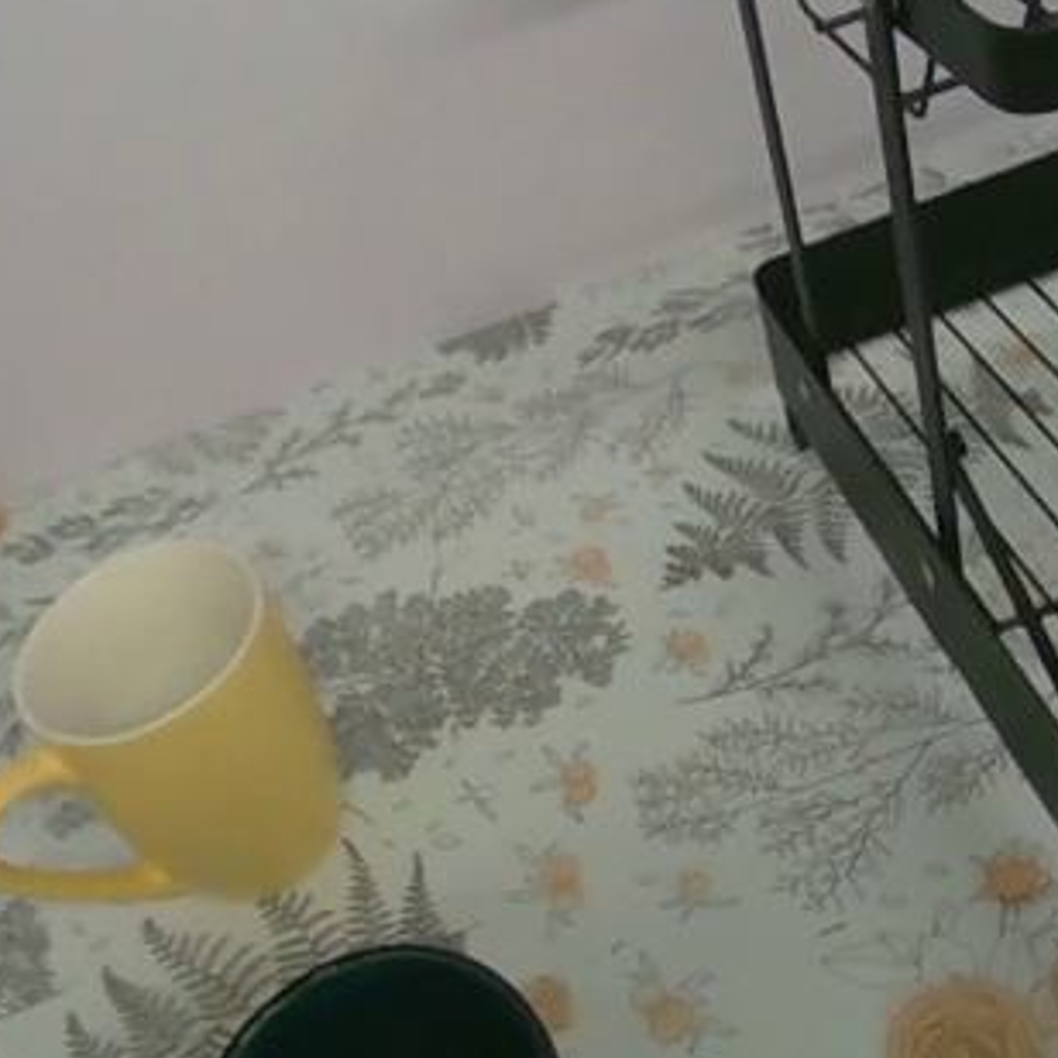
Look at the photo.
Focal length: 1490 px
- If the yellow cup were pushed to the right in the image, would it end up nearer the photo's centre?
- Yes
- If you push the yellow cup toward the centre of the photo, on which side of it are you, left or right?
- Left
